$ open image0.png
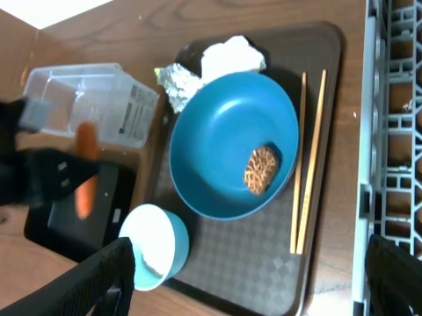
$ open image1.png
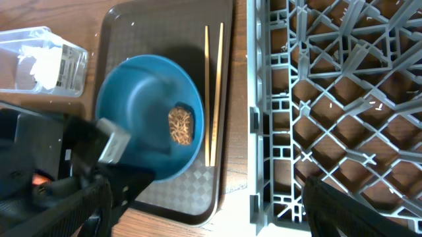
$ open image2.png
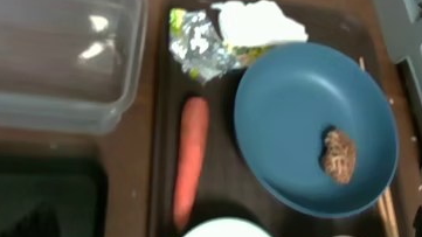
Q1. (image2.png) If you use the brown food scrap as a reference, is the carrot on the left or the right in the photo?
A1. left

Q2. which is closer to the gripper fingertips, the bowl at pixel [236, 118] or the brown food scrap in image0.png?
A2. brown food scrap

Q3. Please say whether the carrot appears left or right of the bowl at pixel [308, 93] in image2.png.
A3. left

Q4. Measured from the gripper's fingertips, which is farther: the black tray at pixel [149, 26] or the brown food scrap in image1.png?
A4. black tray

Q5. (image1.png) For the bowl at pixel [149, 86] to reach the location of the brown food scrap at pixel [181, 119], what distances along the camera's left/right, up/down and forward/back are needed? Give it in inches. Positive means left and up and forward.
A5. (-2.5, -2.3, -1.8)

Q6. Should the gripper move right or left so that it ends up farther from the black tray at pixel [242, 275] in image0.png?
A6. right

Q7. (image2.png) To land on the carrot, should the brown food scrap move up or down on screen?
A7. up

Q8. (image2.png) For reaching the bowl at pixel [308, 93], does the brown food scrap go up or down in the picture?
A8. up

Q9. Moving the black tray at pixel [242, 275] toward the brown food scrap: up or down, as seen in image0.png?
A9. up

